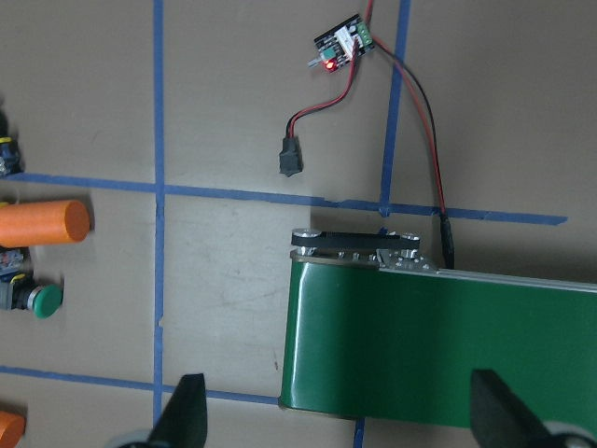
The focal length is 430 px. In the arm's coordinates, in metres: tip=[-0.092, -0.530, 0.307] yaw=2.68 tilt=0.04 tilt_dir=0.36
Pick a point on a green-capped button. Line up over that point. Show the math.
Green-capped button: at (48, 299)
Where the gripper would land: (322, 251)
Gap right in the picture: about -0.304 m
Gap up in the picture: about -0.060 m
Picture right, in the arm's axes = (cos(yaw), sin(yaw)) = (cos(2.68), sin(2.68)) = (-0.895, 0.445)
Picture up, in the arm's axes = (-sin(yaw), cos(yaw)) = (-0.445, -0.895)
Move = gap right * picture right + gap up * picture up = -0.304 * (-0.895, 0.445) + (-0.060) * (-0.445, -0.895) = (0.299, -0.082) m
Target = tip + move = (-0.092, -0.530) + (0.299, -0.082) = (0.207, -0.612) m
Distance to move = sqrt(0.299^2 + (-0.082)^2) = 0.310 m
Lined up before moving (within 0.02 m)? 0.310 >= 0.02, so no
